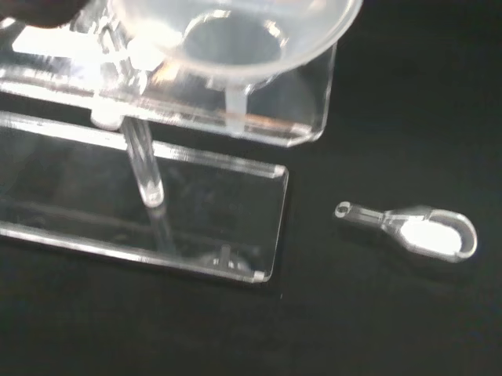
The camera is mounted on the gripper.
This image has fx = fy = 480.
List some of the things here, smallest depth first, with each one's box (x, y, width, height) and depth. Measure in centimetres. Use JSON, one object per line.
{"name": "clear plastic funnel", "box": [111, 0, 251, 115], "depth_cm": 20.2}
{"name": "clear glass tube", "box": [121, 118, 44, 90], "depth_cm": 27.9}
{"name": "clear acrylic stand", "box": [0, 0, 335, 283], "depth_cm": 36.7}

